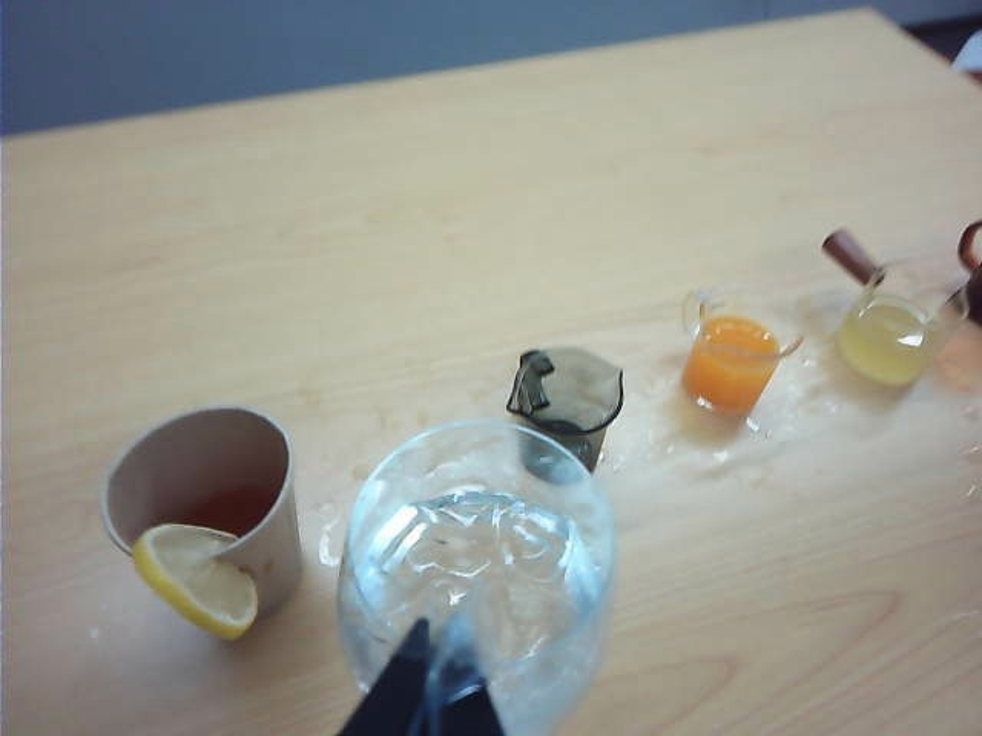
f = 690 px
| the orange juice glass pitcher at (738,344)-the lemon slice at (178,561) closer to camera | lemon slice |
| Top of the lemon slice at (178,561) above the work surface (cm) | 10.9 |
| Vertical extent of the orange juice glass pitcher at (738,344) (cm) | 5.2 |
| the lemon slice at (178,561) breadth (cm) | 5.0 |
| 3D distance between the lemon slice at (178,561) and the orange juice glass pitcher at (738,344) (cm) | 32.3 |
